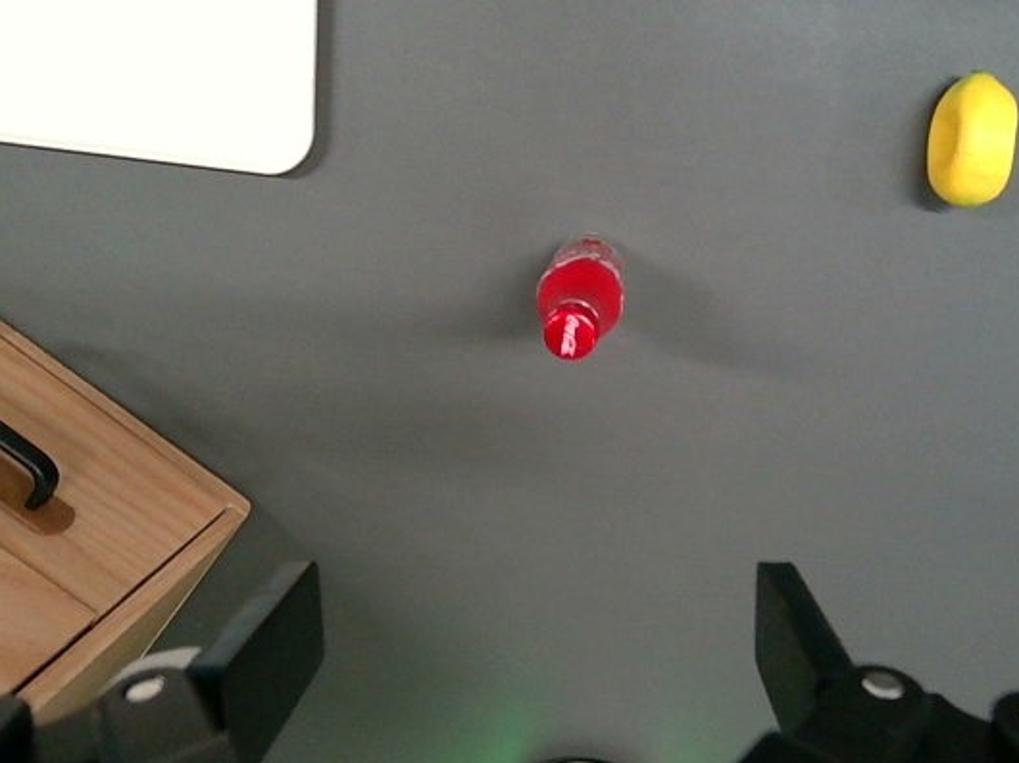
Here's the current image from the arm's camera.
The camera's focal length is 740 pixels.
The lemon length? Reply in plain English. It's about 86mm long.
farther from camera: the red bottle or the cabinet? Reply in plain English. The cabinet, by depth.
